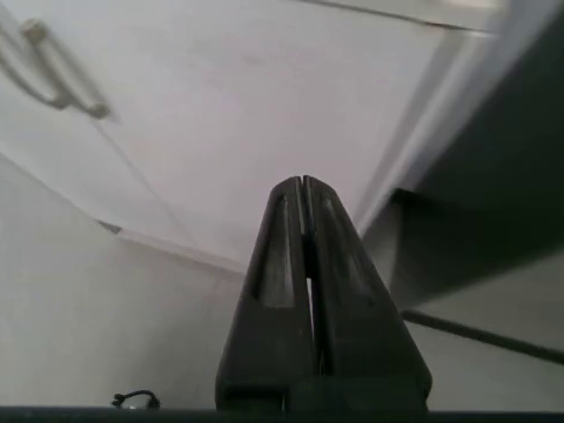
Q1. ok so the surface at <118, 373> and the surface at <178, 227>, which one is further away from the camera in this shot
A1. the surface at <118, 373>

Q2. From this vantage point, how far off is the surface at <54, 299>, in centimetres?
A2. about 104.7 centimetres

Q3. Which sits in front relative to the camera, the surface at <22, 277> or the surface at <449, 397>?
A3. the surface at <449, 397>

